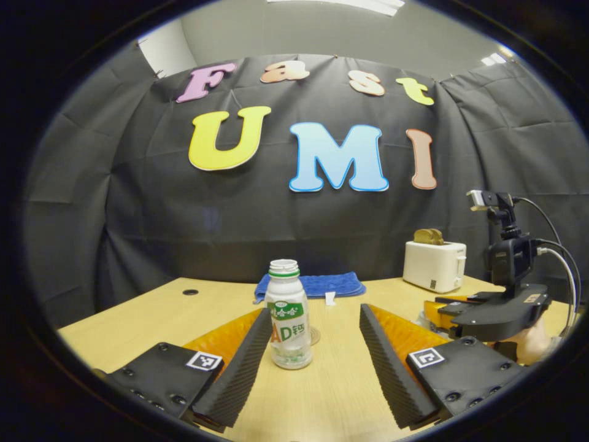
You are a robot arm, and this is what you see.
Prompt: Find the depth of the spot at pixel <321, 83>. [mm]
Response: Around 690 millimetres

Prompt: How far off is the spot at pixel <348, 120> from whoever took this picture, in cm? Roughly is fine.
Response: Around 68 centimetres

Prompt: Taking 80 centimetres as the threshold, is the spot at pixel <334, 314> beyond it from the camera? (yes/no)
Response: No

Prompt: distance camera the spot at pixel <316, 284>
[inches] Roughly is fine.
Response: Around 24 inches

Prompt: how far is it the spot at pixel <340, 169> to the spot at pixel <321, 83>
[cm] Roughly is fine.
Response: Around 51 centimetres

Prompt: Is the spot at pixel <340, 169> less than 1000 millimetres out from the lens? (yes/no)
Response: Yes

